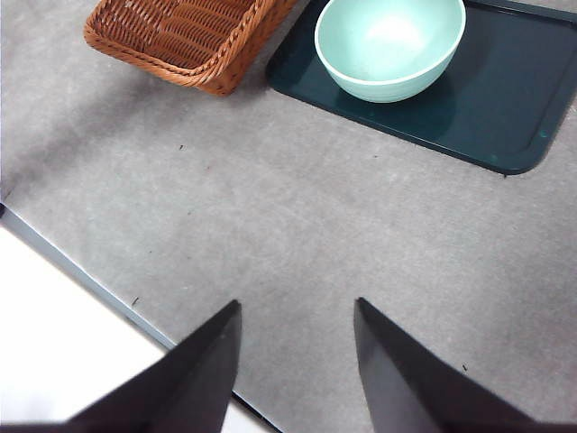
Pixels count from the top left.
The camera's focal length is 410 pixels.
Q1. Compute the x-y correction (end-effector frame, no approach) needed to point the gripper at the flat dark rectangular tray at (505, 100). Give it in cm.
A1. 17.5 centimetres right, 3.8 centimetres up

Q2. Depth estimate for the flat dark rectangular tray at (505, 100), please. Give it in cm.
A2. 34.3 centimetres

